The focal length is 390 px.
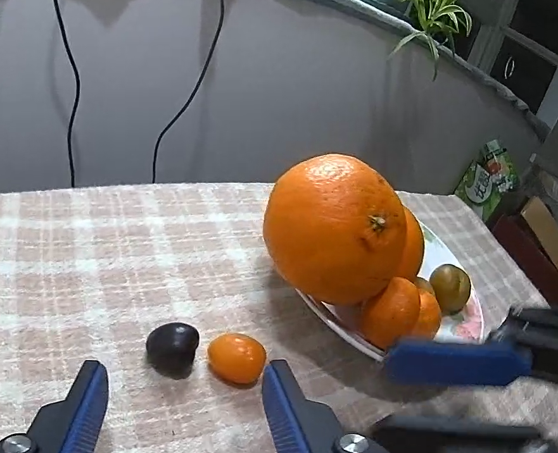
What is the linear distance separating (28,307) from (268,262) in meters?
0.156

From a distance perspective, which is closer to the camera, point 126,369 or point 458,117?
point 126,369

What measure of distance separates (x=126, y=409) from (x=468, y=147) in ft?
2.918

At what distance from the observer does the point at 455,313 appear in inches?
10.47

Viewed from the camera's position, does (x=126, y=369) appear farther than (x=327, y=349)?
No

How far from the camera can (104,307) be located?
18.4 cm

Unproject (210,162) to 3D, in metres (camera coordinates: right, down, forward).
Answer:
(-0.091, -0.088, 0.523)

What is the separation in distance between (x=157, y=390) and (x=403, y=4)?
0.629 metres

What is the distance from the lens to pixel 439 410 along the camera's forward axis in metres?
0.218

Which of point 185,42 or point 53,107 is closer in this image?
point 53,107

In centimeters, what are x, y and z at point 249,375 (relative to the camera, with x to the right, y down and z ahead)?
(-1.2, 7.0, 17.5)

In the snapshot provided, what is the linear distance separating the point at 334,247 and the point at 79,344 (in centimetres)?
12.7

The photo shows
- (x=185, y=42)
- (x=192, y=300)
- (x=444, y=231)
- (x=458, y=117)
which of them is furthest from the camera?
(x=458, y=117)

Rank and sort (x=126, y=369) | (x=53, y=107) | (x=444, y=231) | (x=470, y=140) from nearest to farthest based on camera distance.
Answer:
(x=126, y=369) < (x=53, y=107) < (x=444, y=231) < (x=470, y=140)

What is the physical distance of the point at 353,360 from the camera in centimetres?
22.4

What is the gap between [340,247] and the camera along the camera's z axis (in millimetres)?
168

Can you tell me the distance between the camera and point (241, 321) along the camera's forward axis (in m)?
0.214

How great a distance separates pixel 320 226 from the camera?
0.551 feet

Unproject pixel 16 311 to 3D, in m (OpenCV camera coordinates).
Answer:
(-0.129, 0.041, 0.157)

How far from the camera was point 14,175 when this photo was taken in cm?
38.1

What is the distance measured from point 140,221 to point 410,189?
2.253 feet

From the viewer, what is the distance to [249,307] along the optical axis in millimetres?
226

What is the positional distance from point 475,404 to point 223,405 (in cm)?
18.5
